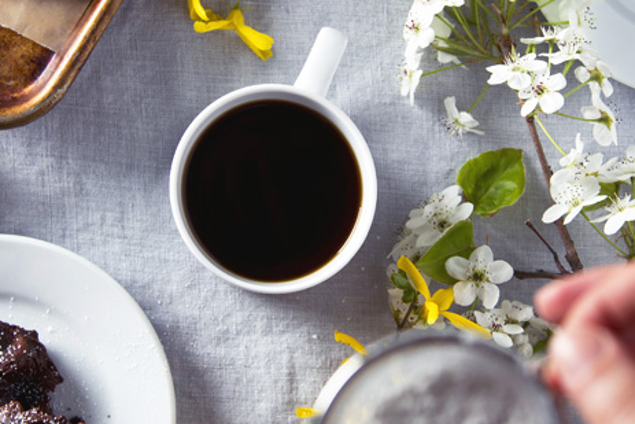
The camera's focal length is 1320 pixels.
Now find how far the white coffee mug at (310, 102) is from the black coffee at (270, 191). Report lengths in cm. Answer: 4.1 centimetres
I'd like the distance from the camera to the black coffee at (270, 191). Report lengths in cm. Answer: 54.4 centimetres
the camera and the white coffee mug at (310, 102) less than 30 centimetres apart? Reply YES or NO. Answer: NO
